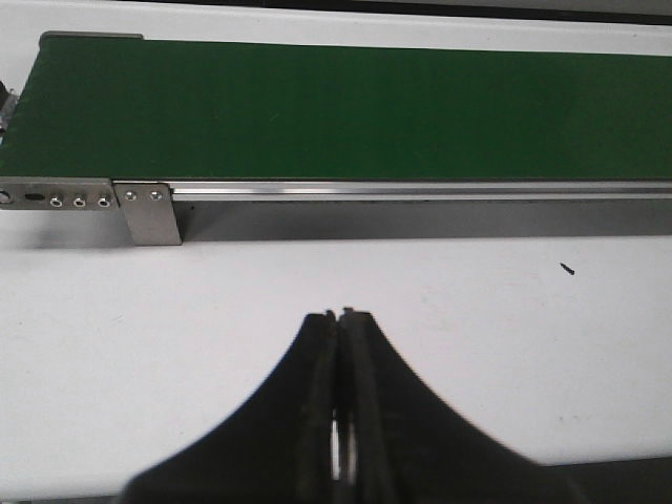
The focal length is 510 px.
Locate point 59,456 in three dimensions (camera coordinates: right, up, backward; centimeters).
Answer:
(-15.9, -13.0, -29.7)

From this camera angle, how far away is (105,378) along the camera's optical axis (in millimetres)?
325

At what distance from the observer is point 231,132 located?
0.366 meters

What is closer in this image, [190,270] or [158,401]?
[158,401]

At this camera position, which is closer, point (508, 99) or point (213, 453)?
point (213, 453)

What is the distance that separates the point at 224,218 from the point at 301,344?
0.315 metres

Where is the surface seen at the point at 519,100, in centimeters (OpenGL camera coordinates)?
(14.7, 10.4, -41.8)

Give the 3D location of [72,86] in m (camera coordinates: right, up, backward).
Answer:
(-0.193, 0.104, -0.380)

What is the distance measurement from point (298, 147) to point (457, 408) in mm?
205

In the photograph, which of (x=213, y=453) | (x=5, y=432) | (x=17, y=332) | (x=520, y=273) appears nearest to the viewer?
(x=213, y=453)

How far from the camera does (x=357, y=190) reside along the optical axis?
356mm

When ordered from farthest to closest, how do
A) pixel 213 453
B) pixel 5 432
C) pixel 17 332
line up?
pixel 17 332 → pixel 5 432 → pixel 213 453

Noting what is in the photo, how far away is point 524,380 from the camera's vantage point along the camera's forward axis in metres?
0.352

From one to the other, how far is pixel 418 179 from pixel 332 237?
0.290ft

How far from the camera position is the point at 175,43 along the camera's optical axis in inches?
16.51

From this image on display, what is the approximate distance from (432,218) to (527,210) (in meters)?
0.087

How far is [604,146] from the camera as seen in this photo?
394mm

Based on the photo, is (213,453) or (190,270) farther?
(190,270)

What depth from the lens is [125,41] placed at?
414 millimetres

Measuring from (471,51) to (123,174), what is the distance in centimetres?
30.5

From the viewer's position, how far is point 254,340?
1.144 ft

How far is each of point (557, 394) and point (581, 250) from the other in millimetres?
130

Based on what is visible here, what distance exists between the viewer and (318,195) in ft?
1.166
